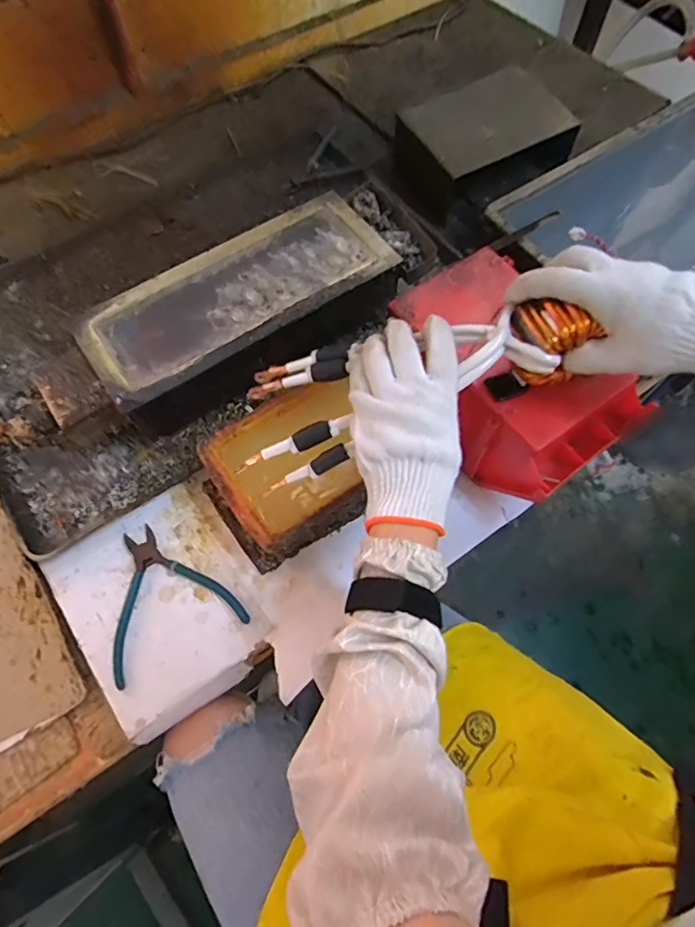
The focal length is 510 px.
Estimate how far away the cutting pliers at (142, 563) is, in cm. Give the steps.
Edges: (123, 536), (123, 690)
Actual size parallel to the image plane ≈ 15.0 cm
Apparent size = 690 - 536 = 154 px
Distance from the camera = focal length × actual size / apparent size = 510 × 15.0 / 154 = 49.7 cm
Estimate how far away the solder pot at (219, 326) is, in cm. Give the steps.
Edges: (104, 387), (374, 231)
Actual size parallel to the image plane ≈ 35.3 cm
Apparent size = √((374 - 104)² + (387 - 231)²) = 312 px
Distance from the camera = focal length × actual size / apparent size = 510 × 35.3 / 312 = 57.7 cm
